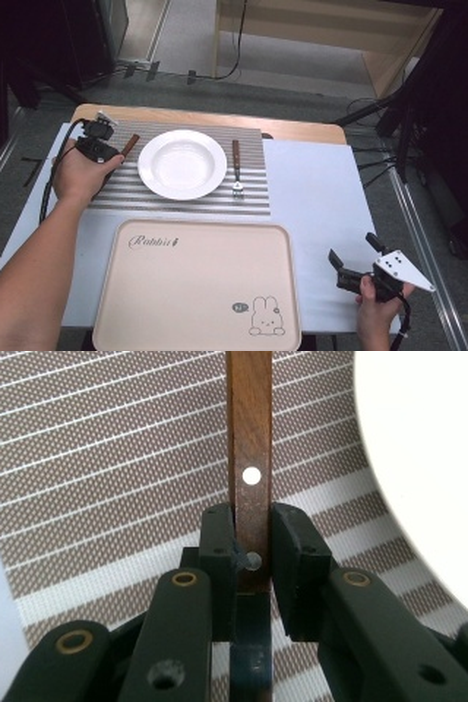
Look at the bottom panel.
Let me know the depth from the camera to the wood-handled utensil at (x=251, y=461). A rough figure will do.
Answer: approximately 0.09m
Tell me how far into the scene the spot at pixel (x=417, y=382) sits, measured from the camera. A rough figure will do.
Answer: approximately 0.13m
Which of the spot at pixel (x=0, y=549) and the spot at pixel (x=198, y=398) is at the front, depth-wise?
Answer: the spot at pixel (x=0, y=549)
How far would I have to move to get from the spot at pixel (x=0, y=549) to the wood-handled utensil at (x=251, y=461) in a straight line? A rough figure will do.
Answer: approximately 0.10m
